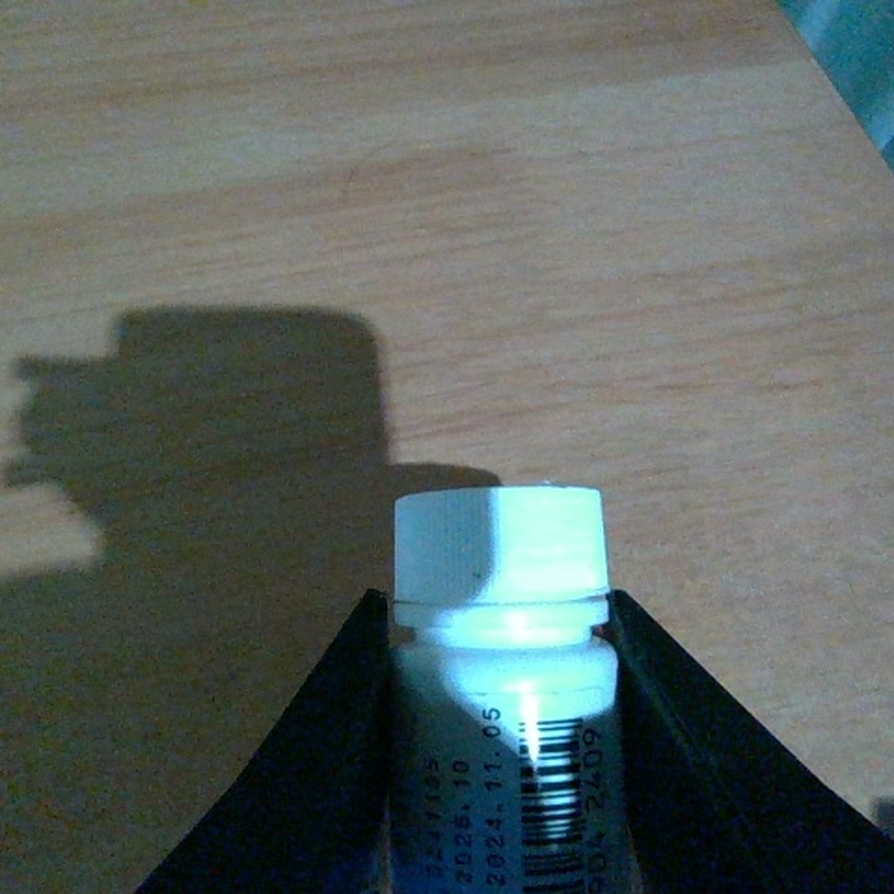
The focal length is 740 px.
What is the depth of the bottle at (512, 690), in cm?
8.1
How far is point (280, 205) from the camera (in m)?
0.15
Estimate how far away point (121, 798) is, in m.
0.11
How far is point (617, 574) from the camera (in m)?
0.12
